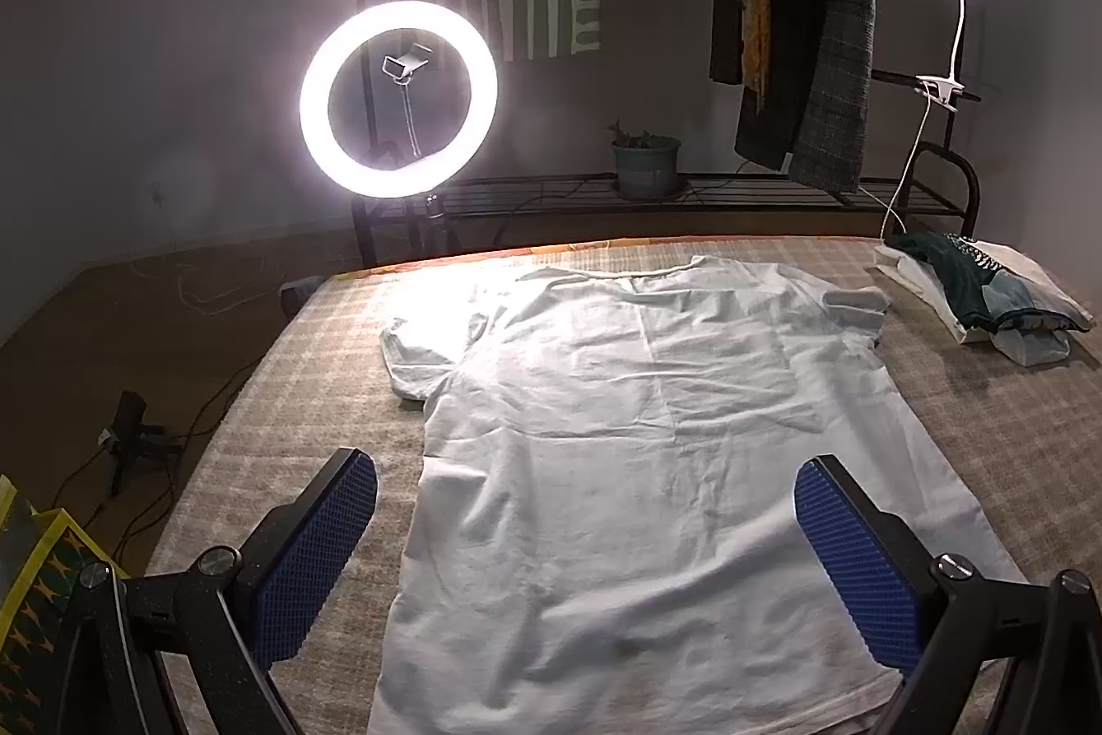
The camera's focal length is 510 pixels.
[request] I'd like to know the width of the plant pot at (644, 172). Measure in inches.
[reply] Around 5.0in, I'd say.
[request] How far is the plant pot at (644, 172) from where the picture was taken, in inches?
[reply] Somewhere near 39.9in.
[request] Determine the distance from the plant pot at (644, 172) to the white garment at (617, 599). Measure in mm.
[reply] Just about 890mm.
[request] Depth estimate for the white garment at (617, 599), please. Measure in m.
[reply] About 0.256m.
